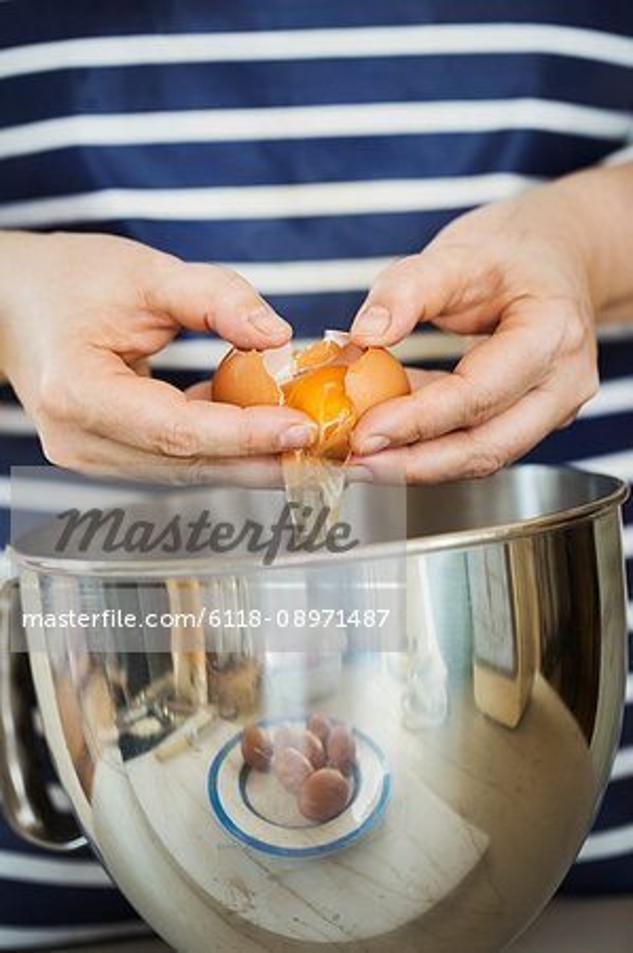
I'd like the real length of the broken egg at (314,384), please. Reply in plain English. The true length of the broken egg at (314,384), not its pixel size, is 7.0 cm.
At what distance from the camera does the broken egg at (314,384) appear? Reply in plain English. The broken egg at (314,384) appears at a camera distance of 58.1 cm.
